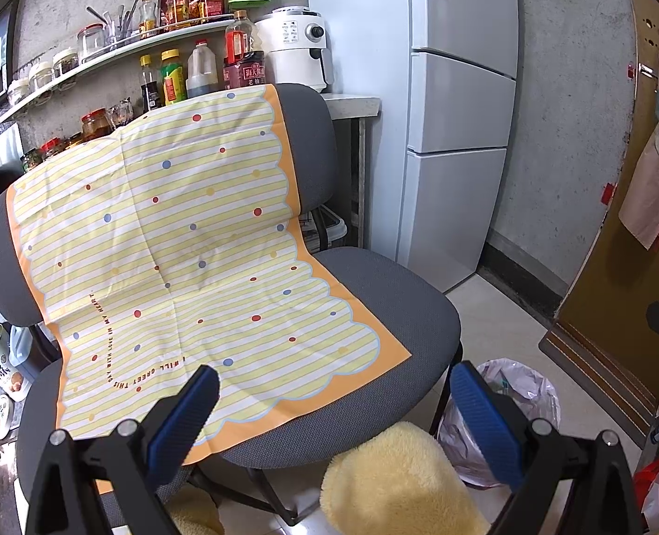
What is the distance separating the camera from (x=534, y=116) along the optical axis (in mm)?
745

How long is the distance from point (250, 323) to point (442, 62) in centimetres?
69.5

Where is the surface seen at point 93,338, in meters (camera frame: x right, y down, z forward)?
(-0.473, 0.131, 0.417)

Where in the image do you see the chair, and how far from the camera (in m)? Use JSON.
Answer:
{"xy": [373, 301], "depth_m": 0.464}

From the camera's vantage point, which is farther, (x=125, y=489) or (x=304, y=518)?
(x=304, y=518)

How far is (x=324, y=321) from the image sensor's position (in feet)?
1.44

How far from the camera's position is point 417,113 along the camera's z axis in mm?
589

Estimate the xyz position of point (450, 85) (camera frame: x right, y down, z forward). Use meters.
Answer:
(0.290, -0.454, 0.557)

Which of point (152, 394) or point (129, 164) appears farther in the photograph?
point (129, 164)

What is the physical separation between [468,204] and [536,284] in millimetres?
516

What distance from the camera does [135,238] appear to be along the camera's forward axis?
409mm

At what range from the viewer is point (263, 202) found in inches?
20.35

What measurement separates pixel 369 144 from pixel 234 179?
0.47 m

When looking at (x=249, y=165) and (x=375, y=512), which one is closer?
(x=375, y=512)

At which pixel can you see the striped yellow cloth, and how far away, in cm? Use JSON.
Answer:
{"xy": [186, 254], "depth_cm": 47.7}

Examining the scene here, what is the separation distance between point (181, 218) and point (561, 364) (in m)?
1.27

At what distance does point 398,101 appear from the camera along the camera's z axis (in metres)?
0.62

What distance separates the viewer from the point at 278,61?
0.65m

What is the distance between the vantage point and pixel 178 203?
1.409ft
